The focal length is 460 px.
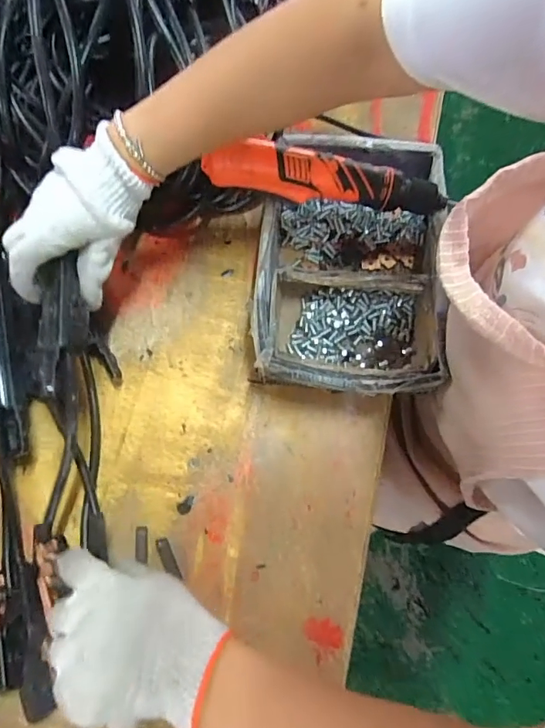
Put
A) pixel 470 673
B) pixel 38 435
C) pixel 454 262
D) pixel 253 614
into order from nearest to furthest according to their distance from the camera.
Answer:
pixel 454 262 → pixel 253 614 → pixel 38 435 → pixel 470 673

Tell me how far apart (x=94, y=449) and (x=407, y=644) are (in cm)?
99.2

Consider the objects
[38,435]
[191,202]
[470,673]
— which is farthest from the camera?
[470,673]

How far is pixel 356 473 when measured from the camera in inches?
17.24

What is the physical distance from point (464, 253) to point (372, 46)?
0.15 metres

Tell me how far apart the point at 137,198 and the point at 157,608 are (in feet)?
1.04

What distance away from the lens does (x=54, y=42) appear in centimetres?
48.9

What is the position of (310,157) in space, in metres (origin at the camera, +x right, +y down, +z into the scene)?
(0.035, -0.190, 0.424)

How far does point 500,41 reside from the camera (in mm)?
250

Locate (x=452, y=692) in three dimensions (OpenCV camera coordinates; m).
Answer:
(0.416, 0.758, 1.065)

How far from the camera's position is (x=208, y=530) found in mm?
422

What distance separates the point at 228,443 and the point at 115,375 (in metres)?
0.13

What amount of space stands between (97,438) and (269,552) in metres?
0.20

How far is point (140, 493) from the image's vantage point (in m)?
0.43

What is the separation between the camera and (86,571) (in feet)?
1.12

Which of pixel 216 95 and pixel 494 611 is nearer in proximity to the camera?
pixel 216 95

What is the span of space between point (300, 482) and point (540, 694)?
1.07 metres

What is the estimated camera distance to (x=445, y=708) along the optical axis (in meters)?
1.05

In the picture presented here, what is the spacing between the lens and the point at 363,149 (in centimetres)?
47.3

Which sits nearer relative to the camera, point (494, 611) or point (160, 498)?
point (160, 498)

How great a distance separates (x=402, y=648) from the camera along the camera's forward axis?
1.08m

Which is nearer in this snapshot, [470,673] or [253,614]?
[253,614]

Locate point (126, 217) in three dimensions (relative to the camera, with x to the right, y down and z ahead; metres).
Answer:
(-0.125, -0.126, 0.396)
